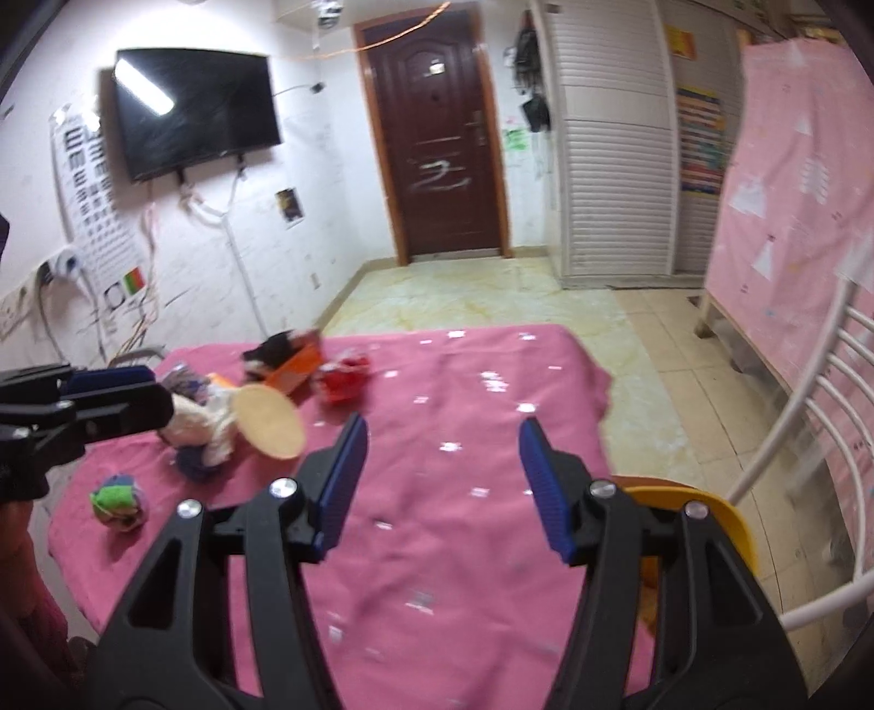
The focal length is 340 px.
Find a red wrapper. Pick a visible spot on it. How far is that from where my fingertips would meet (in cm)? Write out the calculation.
Where the fingertips would meet: at (446, 437), depth ≈ 12.9 cm
Red wrapper: at (347, 380), depth ≈ 26.6 cm
Forward = object depth - fingertip depth = 26.6 - 12.9 = 13.7 cm
Right of the fingertips ≈ -7.9 cm
Down from the fingertips ≈ -0.8 cm
Straight-line distance = sqrt(forward^2 + right^2 + down^2) = sqrt(13.7^2 + (-7.9)^2 + (-0.8)^2) = 15.8 cm
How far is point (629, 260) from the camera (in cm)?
178.8
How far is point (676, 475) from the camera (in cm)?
85.4
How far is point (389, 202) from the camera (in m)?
2.381
